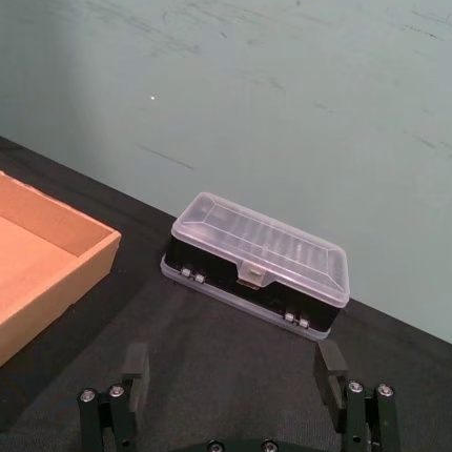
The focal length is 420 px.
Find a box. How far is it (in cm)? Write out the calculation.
Position in the image: (238, 255)
Edge pixels: (172, 227), (347, 302)
Size in pixels = √((347 - 172)² + (302 - 227)²) = 190 px
Physical size ≈ 15.3 cm
Distance from the camera = focal length × physical size / size in pixels = 420 × 15.3 / 190 = 33.8 cm
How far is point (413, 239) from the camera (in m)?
0.648
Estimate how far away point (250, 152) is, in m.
0.690
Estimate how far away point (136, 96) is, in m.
0.723
